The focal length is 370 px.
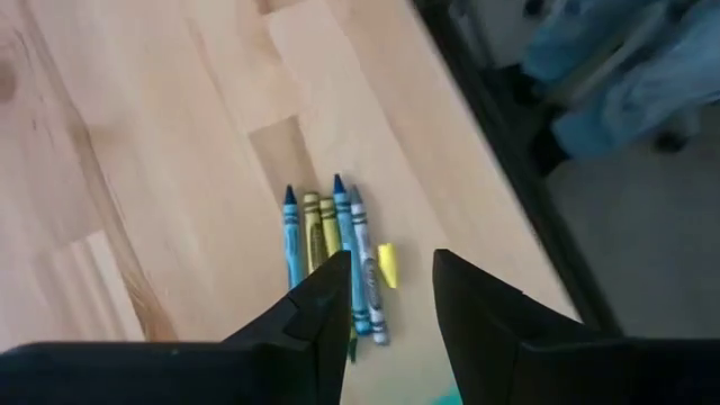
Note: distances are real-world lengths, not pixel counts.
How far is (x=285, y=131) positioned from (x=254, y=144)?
2.0cm

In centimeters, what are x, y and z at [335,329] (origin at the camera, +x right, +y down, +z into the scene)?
(-0.5, 2.5, 7.3)

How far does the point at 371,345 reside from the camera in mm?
205

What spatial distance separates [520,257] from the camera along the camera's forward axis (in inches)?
8.73

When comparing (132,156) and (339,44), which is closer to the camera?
(132,156)

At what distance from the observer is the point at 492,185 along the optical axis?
22.8cm

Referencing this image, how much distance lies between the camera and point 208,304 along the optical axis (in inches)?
7.92

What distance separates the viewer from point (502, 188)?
228 mm

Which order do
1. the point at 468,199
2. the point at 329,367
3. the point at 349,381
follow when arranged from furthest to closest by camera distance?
the point at 468,199 → the point at 349,381 → the point at 329,367

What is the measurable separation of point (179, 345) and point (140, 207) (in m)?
0.20

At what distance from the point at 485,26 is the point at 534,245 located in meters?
0.15

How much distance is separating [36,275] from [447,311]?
22.3cm

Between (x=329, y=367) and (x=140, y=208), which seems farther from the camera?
(x=140, y=208)

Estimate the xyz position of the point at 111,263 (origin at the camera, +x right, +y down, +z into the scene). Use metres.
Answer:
(-0.139, 0.032, 0.200)

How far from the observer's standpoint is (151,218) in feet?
0.68

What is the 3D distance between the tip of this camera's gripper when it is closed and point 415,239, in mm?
110

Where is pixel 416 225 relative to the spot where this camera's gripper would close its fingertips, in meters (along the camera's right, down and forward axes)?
(0.023, -0.007, 0.110)

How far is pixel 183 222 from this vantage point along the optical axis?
0.21 metres

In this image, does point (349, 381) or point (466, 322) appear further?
point (349, 381)

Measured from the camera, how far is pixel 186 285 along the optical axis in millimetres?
202

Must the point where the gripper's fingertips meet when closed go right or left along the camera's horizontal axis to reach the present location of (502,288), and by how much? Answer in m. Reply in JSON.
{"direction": "right", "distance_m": 0.020}

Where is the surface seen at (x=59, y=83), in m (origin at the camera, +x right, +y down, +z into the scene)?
(-0.180, -0.072, 0.213)

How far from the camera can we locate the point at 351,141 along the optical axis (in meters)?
0.22

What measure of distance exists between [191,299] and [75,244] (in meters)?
0.07

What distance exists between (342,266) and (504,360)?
0.04 m

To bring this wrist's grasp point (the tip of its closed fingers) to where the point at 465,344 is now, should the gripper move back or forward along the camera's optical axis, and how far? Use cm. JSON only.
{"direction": "back", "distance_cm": 2.8}

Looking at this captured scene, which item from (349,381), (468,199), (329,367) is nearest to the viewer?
(329,367)
